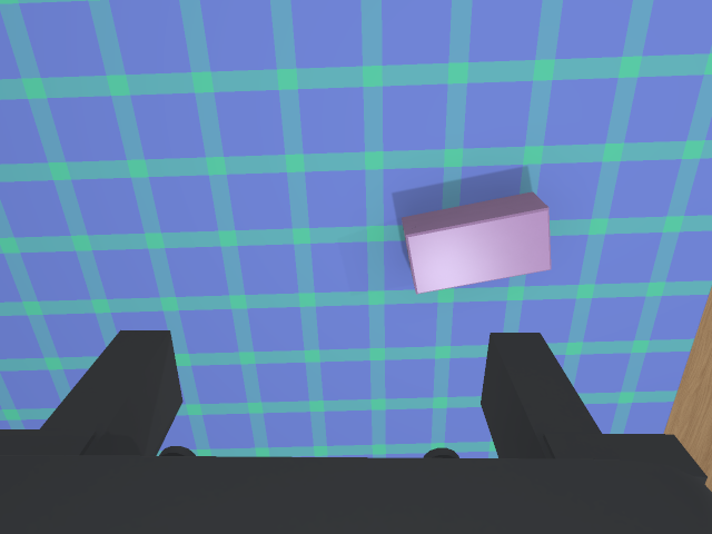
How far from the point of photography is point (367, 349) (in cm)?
33.6

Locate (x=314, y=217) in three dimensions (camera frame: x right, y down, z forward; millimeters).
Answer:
(-25, -29, 293)

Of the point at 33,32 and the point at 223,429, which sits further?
the point at 223,429

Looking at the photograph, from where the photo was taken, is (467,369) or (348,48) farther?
(467,369)

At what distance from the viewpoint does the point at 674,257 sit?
1.003 feet

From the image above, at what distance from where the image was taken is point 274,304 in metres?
0.32

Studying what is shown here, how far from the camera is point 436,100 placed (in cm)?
26.4

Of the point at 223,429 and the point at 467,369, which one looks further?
the point at 223,429

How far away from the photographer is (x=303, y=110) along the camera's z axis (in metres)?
0.27

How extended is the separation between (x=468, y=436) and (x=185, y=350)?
0.21 meters

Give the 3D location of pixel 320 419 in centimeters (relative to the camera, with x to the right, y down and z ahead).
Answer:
(-2.6, 11.2, 36.4)

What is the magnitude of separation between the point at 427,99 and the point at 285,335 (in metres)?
0.17

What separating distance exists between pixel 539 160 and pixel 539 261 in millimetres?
57

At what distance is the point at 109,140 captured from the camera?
10.74 inches

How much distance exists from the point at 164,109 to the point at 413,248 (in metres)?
0.15

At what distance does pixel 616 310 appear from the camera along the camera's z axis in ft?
1.06

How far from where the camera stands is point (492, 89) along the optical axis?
0.26 metres
